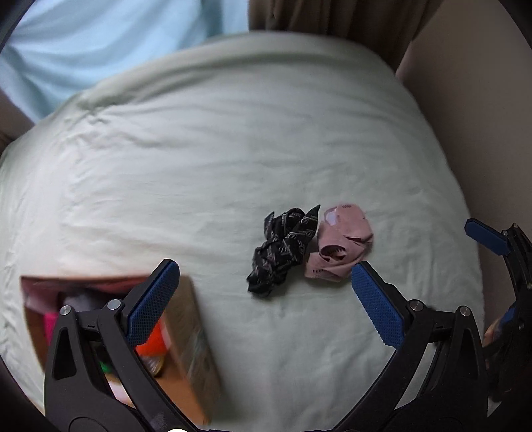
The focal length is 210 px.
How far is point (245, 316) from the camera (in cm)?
21.5
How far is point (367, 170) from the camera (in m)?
0.286
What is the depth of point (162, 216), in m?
0.252
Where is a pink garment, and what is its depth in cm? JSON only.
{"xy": [344, 234], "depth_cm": 22.9}
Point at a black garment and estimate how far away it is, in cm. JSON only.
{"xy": [289, 233], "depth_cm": 21.6}
